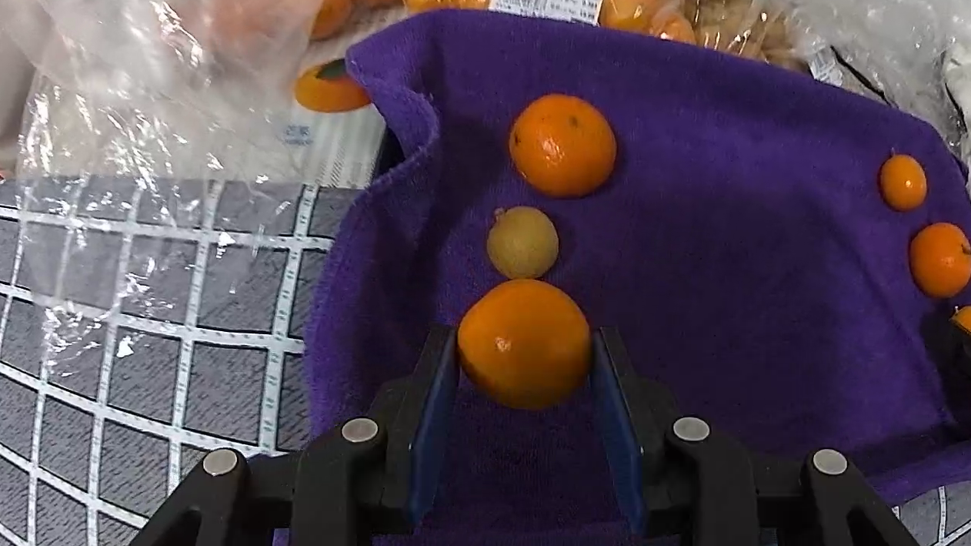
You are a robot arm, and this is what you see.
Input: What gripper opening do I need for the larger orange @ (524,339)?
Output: The larger orange @ (524,339) measures 31 mm across.
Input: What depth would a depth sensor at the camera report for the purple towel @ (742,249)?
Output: The purple towel @ (742,249) sits 189 mm from the camera.
